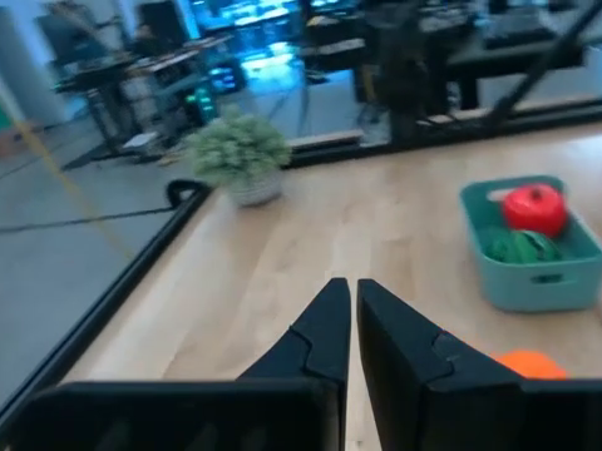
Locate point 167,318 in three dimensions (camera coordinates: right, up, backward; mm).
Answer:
(-148, -104, -455)

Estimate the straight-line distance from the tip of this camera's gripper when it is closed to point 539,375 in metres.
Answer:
0.206

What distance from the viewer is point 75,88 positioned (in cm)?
405.9

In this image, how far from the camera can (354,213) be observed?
1.848 ft

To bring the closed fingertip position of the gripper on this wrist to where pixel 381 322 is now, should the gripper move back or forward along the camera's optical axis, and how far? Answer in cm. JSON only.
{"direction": "back", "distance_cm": 3.0}

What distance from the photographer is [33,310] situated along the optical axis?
7.567 ft

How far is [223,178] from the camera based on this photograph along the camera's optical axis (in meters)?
0.610

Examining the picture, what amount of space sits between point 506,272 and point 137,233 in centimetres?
287.8

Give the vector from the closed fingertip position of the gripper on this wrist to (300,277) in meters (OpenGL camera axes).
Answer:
(-0.015, -0.039, -0.353)

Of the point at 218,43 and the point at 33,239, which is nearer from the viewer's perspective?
the point at 33,239

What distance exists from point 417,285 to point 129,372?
11.51 inches

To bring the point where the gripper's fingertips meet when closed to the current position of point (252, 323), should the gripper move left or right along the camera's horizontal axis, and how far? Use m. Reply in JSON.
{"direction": "left", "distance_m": 0.063}

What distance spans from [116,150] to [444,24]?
4.681 m

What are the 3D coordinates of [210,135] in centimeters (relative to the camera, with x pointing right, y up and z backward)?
(-13.5, 13.3, -61.2)

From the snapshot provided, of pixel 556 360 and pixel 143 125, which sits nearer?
pixel 556 360

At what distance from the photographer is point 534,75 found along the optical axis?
2.062ft

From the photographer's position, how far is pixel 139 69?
414.9 centimetres

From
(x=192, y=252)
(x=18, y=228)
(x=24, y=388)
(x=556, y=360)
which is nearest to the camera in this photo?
(x=556, y=360)

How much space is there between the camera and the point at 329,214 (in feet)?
1.892

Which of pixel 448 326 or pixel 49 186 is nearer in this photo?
pixel 448 326

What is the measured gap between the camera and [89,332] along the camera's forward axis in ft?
1.483

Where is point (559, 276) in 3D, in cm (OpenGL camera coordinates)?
(19.8, -3.9, -29.9)

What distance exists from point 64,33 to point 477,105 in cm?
420.0

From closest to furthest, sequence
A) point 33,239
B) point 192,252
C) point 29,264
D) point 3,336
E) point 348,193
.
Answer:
point 192,252 < point 348,193 < point 3,336 < point 29,264 < point 33,239

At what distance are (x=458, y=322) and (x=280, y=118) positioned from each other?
156.16 inches

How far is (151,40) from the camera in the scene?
426.1 cm

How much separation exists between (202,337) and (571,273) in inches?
13.17
